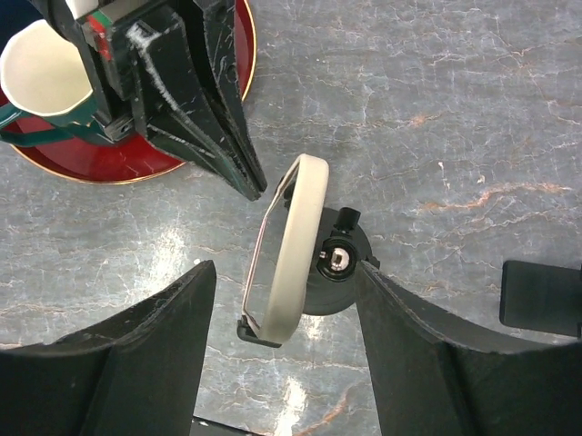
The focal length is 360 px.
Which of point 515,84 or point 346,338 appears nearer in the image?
point 346,338

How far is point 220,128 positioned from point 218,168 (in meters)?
0.031

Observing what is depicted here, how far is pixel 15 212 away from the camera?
38.4 centimetres

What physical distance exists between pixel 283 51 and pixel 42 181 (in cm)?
30.8

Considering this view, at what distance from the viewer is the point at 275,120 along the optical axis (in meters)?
0.401

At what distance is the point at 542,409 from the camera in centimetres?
4.5

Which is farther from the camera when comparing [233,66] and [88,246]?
[88,246]

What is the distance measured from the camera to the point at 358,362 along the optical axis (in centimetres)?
36.5

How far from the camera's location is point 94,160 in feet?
1.274

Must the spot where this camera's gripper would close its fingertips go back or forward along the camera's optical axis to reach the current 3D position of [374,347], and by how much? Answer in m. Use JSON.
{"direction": "back", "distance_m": 0.031}

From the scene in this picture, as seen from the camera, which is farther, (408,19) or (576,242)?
(408,19)

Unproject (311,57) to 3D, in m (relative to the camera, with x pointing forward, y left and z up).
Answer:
(0.412, -0.026, 0.188)

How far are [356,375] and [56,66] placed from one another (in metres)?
0.391

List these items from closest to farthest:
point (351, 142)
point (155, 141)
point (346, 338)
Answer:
point (155, 141) < point (346, 338) < point (351, 142)

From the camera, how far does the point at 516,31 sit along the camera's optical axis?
41.9cm

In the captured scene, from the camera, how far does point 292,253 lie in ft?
0.447

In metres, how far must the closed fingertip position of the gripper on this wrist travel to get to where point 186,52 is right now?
0.106

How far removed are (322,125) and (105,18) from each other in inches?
11.21

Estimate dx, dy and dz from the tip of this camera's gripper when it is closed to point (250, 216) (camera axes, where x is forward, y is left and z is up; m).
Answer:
(0.237, 0.040, 0.023)

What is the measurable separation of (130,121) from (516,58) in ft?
1.426

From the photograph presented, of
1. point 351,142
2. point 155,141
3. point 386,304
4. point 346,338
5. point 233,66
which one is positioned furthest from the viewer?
point 351,142

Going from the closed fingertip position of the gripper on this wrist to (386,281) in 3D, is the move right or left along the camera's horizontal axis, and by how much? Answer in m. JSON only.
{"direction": "right", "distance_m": 0.034}

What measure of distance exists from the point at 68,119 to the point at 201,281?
24.5 centimetres

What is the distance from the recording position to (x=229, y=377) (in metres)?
0.362

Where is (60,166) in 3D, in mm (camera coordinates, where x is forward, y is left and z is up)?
(385, 250, 57)

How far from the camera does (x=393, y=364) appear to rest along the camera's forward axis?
0.097 meters

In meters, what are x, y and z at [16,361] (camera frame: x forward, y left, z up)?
(0.043, 0.033, -0.017)
